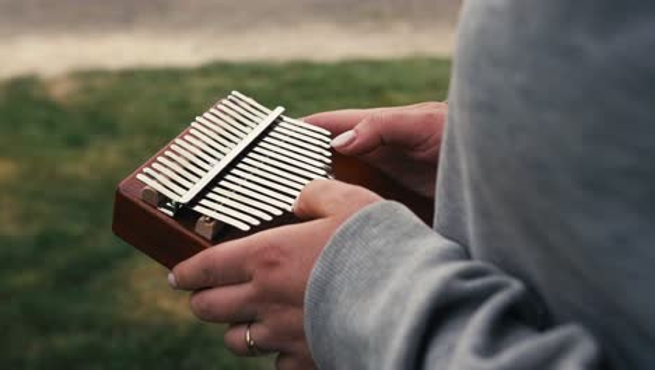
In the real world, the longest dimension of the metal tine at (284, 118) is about 70 mm.
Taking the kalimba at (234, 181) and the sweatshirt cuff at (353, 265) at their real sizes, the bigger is the kalimba.
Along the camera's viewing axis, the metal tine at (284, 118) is 1013 mm out.
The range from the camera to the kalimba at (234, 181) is 926 mm.
